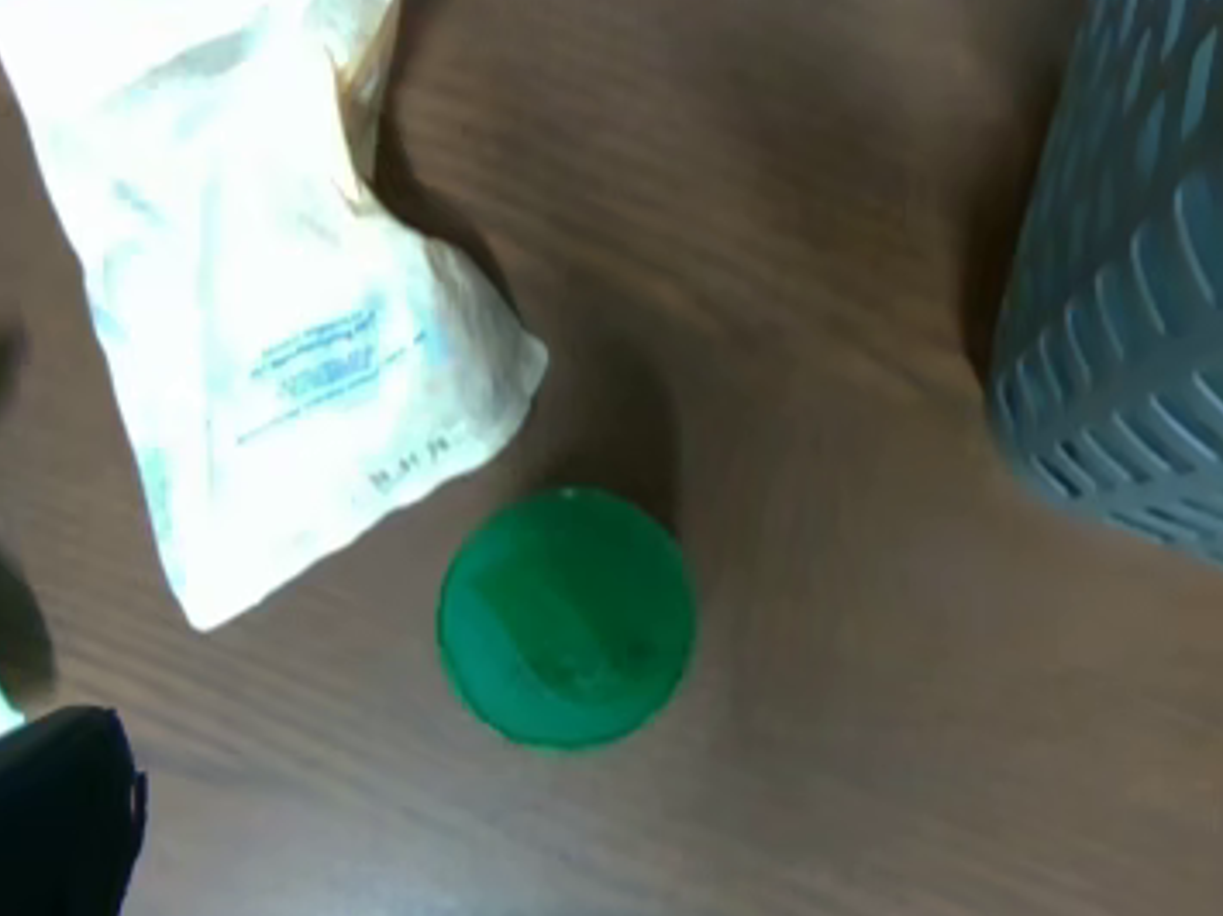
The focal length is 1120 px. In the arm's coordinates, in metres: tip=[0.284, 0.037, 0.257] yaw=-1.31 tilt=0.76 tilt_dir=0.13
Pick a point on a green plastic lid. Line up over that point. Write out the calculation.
Green plastic lid: at (563, 607)
Where the gripper would land: (588, 741)
Offset right in the picture ≈ -0.007 m
Offset up in the picture ≈ 0.032 m
Picture right, in the arm's axes = (cos(yaw), sin(yaw)) = (cos(-1.31), sin(-1.31)) = (0.258, -0.966)
Picture up, in the arm's axes = (-sin(yaw), cos(yaw)) = (0.966, 0.258)
Move = offset right × picture right + offset up × picture up = -0.007 × (0.258, -0.966) + 0.032 × (0.966, 0.258) = (0.029, 0.015) m
Target = tip + move = (0.284, 0.037) + (0.029, 0.015) = (0.313, 0.052) m
Distance to move = √(0.029² + 0.015²) = 0.033 m
Lined up before moving (within 0.02 m)? 0.033 ≥ 0.02, so no
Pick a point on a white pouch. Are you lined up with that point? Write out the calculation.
White pouch: at (325, 363)
Where the gripper would land: (588, 741)
Offset right in the picture ≈ -0.080 m
Offset up in the picture ≈ 0.106 m
Picture right, in the arm's axes = (cos(yaw), sin(yaw)) = (cos(-1.31), sin(-1.31)) = (0.258, -0.966)
Picture up, in the arm's axes = (-sin(yaw), cos(yaw)) = (0.966, 0.258)
Move = offset right × picture right + offset up × picture up = -0.080 × (0.258, -0.966) + 0.106 × (0.966, 0.258) = (0.082, 0.105) m
Target = tip + move = (0.284, 0.037) + (0.082, 0.105) = (0.366, 0.142) m
Distance to move = √(0.082² + 0.105²) = 0.133 m
Lined up (within 0.02 m)? 0.133 ≥ 0.02, so no
